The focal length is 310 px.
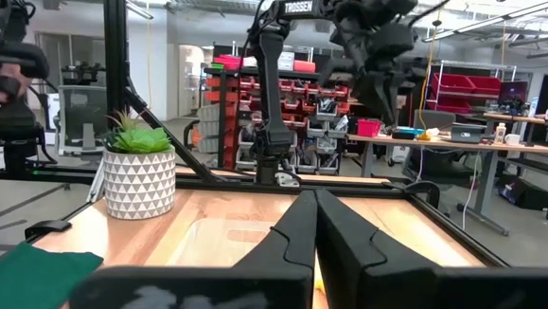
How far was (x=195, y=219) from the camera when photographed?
0.615 m

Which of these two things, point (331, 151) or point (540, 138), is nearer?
point (331, 151)

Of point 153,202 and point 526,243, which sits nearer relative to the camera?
point 153,202

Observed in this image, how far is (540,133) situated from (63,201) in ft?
16.999

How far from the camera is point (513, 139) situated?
265.4cm

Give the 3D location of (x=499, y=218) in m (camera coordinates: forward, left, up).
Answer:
(3.049, -2.308, -0.654)

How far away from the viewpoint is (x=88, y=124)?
327.6 cm

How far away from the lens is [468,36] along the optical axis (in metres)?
5.139

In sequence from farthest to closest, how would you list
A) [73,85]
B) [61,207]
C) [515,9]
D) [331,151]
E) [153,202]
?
[515,9], [73,85], [61,207], [331,151], [153,202]

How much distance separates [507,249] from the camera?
2.420m

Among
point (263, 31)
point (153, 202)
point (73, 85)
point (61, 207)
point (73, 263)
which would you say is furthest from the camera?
point (73, 85)

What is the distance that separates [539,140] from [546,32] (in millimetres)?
2702

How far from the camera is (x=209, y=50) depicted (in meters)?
5.430

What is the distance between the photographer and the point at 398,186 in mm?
842

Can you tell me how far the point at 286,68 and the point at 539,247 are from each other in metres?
2.580

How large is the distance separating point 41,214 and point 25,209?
230mm

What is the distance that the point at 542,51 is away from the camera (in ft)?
16.328

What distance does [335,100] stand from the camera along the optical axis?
7.884 feet

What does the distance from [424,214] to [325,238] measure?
0.722m

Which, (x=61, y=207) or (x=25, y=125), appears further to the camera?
(x=61, y=207)

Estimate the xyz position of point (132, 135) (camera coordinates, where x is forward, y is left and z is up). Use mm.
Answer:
(587, 268, 37)

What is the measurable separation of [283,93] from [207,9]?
3688 millimetres

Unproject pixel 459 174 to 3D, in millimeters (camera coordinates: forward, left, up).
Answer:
(2988, -1852, -203)
